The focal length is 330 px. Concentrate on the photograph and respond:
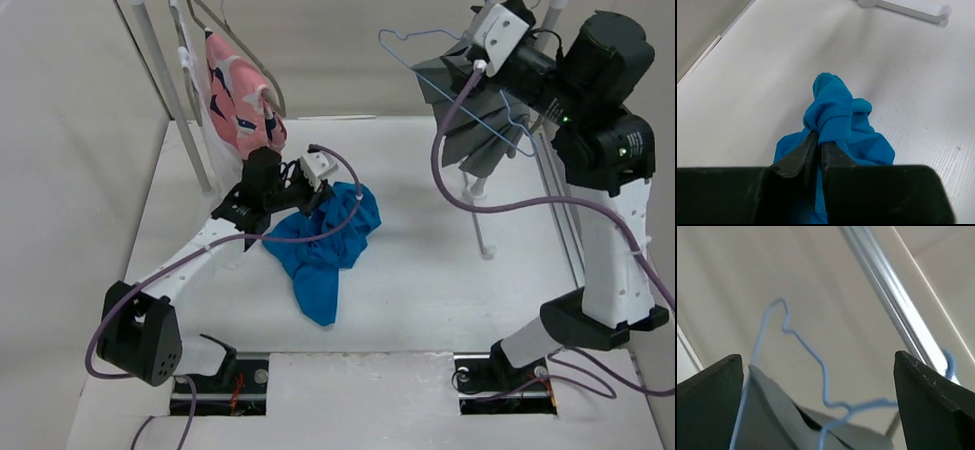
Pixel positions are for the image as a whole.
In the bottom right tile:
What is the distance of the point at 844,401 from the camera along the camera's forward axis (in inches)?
26.56

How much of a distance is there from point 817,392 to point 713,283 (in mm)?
339

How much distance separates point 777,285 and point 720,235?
0.177m

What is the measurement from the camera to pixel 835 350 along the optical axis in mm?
657

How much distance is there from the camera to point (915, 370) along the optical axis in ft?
0.384

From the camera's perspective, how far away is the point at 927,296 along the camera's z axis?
2.206 feet

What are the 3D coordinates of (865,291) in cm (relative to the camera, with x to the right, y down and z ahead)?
(7.2, -8.6, 60.7)

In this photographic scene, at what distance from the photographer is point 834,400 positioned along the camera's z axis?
0.686 m

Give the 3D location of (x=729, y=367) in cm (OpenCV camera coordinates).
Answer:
(-3.7, 1.1, 12.8)

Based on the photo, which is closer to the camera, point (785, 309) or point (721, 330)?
point (785, 309)

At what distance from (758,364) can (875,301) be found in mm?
307

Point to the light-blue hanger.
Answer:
[825,384]

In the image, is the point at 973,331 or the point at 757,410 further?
the point at 973,331

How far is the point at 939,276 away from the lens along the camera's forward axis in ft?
2.178

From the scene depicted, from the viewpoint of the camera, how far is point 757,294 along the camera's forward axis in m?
0.705

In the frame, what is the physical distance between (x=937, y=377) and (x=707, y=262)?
72.9cm

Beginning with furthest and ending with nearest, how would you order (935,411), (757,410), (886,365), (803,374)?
(803,374) → (886,365) → (757,410) → (935,411)

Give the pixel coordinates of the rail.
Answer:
(862, 239)

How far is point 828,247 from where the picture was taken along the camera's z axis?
0.614 meters
